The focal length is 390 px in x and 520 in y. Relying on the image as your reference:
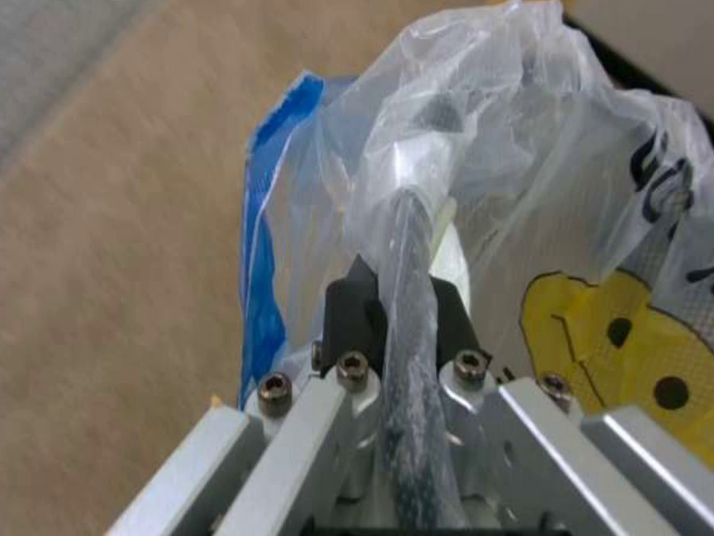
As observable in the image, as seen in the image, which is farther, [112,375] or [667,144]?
[112,375]

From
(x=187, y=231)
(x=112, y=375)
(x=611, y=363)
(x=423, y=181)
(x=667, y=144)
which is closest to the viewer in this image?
(x=423, y=181)

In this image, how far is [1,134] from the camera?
454mm

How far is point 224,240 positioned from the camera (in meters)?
0.496

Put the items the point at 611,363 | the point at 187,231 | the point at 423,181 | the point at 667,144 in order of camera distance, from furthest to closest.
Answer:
the point at 187,231, the point at 611,363, the point at 667,144, the point at 423,181

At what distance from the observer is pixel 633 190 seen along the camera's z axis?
7.07 inches

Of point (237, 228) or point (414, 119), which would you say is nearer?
point (414, 119)

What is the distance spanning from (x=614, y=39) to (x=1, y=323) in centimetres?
130.9

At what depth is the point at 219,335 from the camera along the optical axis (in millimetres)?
450

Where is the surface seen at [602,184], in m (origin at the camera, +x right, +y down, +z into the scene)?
(0.114, -0.029, 0.181)

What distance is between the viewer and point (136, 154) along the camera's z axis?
49.8 centimetres

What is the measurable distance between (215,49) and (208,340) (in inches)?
14.22

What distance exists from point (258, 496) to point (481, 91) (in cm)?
12.8

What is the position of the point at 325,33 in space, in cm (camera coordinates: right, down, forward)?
(-5.6, -31.9, 70.9)

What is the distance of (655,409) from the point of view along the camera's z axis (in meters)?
0.194

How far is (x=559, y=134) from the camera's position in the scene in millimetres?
167

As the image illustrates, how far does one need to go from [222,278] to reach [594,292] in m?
0.398

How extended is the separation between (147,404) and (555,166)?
0.408m

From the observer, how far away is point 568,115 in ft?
0.537

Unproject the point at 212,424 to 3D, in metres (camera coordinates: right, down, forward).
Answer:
(-0.030, 0.024, 0.079)

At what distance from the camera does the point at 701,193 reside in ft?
0.551

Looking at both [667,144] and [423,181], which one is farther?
[667,144]

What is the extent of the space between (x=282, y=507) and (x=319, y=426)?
0.017 meters
